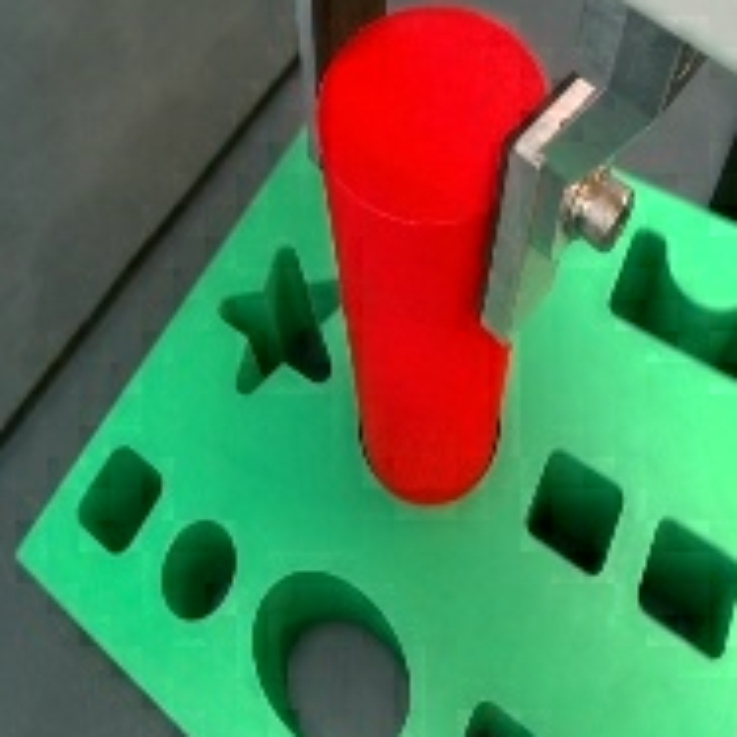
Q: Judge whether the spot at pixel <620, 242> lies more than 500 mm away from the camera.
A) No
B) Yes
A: A)
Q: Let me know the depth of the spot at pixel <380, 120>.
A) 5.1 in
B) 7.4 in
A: A)
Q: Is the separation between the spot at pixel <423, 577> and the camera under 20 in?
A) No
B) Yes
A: B)
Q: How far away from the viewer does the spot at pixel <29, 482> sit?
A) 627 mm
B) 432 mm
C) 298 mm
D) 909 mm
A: C)
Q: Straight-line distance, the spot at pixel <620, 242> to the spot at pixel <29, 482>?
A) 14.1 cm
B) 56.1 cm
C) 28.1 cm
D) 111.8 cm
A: C)
